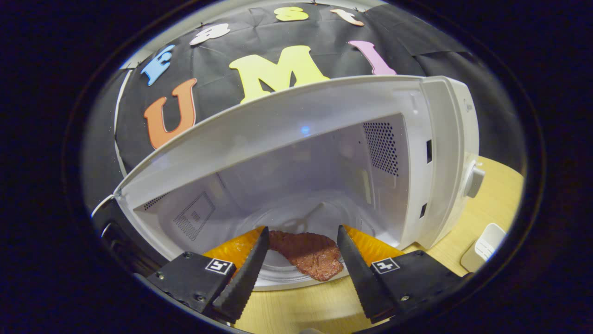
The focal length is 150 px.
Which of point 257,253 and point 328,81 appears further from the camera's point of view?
point 257,253

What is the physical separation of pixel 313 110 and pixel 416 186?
0.132m

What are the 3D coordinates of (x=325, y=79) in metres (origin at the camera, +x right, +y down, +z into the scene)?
(0.110, -0.436, 0.507)

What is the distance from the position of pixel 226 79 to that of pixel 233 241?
0.666 meters

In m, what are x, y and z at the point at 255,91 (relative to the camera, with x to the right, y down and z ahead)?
(-0.175, -0.354, 0.492)

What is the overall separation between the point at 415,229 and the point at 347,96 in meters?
0.212

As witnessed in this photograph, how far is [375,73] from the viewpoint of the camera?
19.33 inches

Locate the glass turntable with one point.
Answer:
(278, 276)

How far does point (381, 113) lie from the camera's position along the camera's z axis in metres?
0.084

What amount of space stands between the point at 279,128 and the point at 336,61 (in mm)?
694

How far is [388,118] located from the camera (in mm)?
109

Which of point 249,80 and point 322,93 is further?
point 249,80

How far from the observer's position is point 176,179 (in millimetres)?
82

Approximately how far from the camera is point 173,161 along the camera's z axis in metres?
0.077

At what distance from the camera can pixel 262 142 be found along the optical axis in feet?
0.270

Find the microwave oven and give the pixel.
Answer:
(444,153)

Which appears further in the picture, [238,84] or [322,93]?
[238,84]

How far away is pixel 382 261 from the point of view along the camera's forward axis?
2.71 inches

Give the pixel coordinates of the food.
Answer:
[305, 255]

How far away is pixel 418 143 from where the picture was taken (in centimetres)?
9.9
